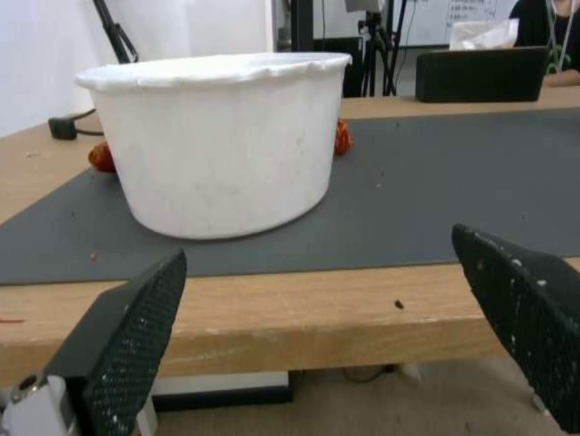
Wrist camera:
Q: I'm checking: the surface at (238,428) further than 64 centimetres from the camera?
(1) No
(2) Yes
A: 2
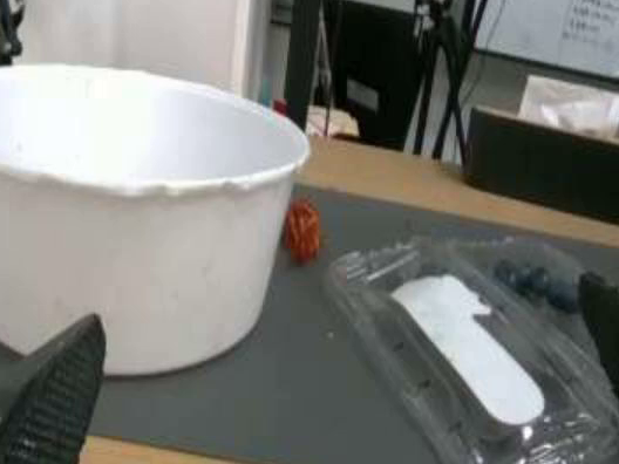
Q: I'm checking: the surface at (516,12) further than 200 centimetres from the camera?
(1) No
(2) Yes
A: 2
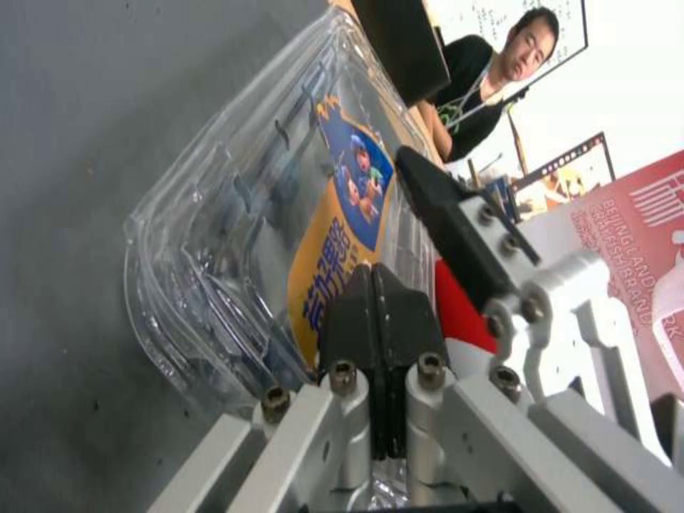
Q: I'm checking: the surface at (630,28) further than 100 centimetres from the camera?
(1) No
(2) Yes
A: 2
